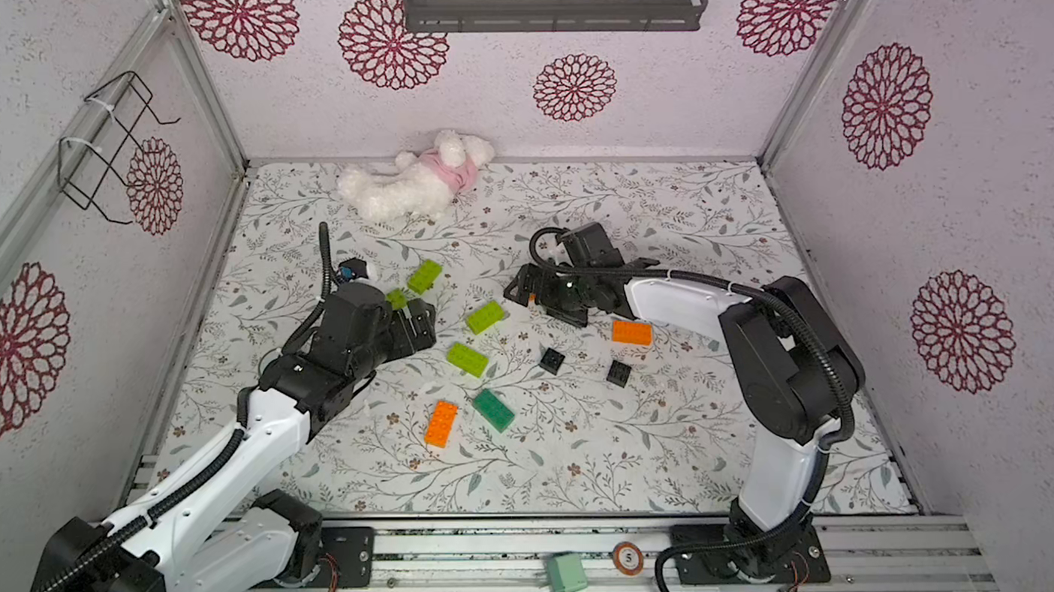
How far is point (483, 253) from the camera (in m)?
1.080
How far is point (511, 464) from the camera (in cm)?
83.7
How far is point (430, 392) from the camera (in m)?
0.910
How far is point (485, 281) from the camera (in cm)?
104.3
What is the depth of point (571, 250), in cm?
80.8
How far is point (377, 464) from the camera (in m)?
0.837
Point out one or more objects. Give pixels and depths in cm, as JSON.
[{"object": "white plush toy pink shirt", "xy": [425, 185], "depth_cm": 107.1}, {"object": "dark green lego brick", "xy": [485, 402], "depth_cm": 87.9}]
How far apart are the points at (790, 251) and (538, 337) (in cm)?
53.4
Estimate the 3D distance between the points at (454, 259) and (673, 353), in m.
0.425
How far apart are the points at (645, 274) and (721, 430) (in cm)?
35.1
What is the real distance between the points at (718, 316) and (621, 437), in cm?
41.0
